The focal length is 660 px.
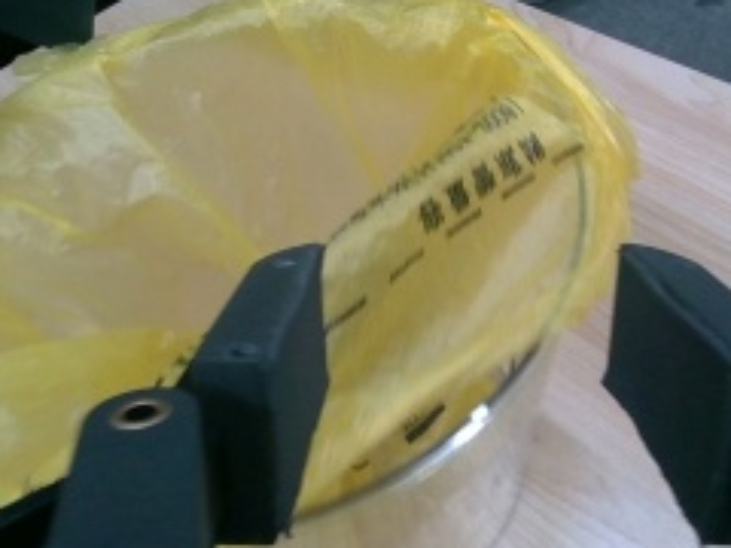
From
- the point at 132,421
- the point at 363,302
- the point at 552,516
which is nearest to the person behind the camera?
the point at 132,421

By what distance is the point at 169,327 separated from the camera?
0.192 m

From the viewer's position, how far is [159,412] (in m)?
0.068

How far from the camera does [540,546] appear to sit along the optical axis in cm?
24.9

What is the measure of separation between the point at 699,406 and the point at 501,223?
79 mm

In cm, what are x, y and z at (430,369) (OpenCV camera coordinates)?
(1.4, 2.0, 14.0)

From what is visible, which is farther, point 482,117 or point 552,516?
point 552,516

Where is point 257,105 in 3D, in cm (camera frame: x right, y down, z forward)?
(-3.2, -5.1, 20.1)

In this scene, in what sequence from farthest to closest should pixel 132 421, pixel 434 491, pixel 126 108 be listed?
1. pixel 126 108
2. pixel 434 491
3. pixel 132 421

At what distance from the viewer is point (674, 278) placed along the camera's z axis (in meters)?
0.084

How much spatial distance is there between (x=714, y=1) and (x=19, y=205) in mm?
1638

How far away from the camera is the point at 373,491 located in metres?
0.142

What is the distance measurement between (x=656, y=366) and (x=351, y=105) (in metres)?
0.140

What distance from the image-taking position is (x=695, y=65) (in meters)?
1.308

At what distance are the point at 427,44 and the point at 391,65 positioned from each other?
1.3 cm

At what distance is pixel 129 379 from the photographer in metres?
0.167

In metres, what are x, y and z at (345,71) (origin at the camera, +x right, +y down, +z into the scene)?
(-0.006, -0.060, 0.197)

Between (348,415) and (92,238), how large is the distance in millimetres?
97

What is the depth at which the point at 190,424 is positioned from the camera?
0.213ft

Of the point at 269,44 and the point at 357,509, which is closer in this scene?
the point at 357,509

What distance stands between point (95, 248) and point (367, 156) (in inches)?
3.21

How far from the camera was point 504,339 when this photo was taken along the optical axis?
13.8 cm

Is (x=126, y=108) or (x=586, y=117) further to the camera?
(x=126, y=108)
